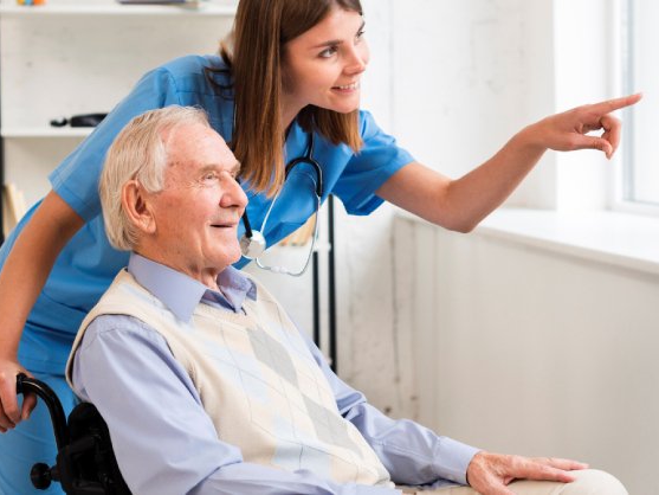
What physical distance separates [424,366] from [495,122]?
0.86 meters

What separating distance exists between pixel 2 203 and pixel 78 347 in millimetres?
2012

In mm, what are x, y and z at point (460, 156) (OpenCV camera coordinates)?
(448, -309, 3384)

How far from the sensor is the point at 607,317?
1.87 meters

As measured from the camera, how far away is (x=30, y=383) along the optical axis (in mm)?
1284

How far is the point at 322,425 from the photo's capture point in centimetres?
137

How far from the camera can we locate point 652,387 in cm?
170

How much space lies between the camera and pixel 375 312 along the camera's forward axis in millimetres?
3465

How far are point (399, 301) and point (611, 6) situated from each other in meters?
1.20

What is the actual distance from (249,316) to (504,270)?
118cm

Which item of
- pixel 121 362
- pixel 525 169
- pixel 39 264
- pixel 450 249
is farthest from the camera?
pixel 450 249

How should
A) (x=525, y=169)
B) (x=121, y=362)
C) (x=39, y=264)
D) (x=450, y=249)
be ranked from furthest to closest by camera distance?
1. (x=450, y=249)
2. (x=525, y=169)
3. (x=39, y=264)
4. (x=121, y=362)

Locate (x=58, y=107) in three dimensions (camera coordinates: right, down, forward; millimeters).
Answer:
(-895, -463, 3274)

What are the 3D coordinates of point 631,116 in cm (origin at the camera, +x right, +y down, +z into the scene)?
(87, -38, 286)

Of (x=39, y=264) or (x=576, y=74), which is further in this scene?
(x=576, y=74)

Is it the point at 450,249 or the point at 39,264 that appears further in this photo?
the point at 450,249

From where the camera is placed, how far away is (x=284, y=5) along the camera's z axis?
4.91 feet

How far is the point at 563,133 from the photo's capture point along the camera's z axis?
1550 millimetres

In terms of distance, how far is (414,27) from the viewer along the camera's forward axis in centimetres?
336

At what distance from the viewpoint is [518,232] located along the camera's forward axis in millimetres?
2329

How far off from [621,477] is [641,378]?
22cm

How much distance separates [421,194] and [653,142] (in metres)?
1.25

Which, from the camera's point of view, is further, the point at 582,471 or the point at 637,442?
the point at 637,442
